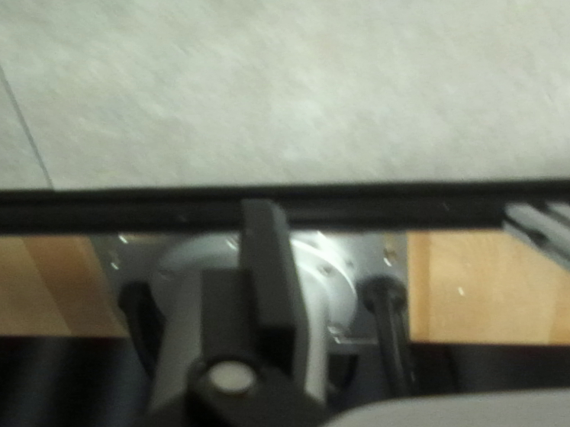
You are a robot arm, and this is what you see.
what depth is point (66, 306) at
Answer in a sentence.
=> The z-distance from the camera to point (66, 306) is 55 centimetres.
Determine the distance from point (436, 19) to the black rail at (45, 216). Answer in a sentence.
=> The straight-line distance between point (436, 19) and the black rail at (45, 216) is 24 centimetres.
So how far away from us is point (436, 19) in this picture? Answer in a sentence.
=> The distance from the camera to point (436, 19) is 37 centimetres.
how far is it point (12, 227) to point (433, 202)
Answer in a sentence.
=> Between point (12, 227) and point (433, 202), the distance is 24 centimetres.
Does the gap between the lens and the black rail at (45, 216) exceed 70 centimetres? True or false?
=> False
